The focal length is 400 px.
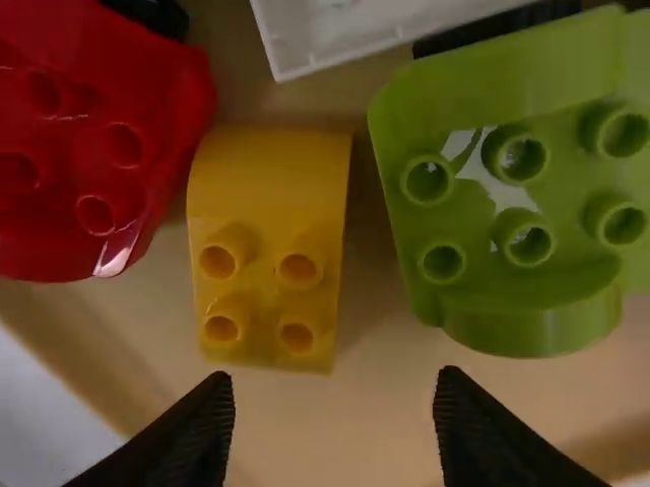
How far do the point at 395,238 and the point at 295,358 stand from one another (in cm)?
3.7

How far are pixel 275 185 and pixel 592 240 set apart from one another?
0.204ft

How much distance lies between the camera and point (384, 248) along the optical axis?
105 millimetres

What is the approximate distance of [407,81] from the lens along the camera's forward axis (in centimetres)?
6.8

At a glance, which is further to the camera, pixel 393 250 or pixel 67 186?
pixel 393 250

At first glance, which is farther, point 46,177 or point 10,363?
point 10,363

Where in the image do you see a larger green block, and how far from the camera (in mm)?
[509, 193], 74 mm

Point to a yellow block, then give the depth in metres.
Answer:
(269,255), 0.082 metres

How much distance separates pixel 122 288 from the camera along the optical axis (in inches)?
4.61

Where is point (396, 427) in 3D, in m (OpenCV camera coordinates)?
(0.021, 0.060, 0.131)

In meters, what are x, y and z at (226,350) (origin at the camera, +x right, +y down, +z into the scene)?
(-0.025, 0.024, 0.092)

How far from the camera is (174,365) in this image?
12.8 centimetres

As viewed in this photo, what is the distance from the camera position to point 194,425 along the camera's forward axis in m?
0.070

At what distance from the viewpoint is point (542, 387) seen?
4.73 inches

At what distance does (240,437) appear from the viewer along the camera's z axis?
0.138 metres

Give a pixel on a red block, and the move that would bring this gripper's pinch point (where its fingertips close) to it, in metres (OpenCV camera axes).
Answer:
[102, 137], offset (-0.041, -0.054, -0.026)

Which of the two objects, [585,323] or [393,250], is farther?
[393,250]

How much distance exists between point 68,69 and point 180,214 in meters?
0.046

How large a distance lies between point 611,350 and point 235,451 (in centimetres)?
12.6

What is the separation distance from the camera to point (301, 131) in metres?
0.086
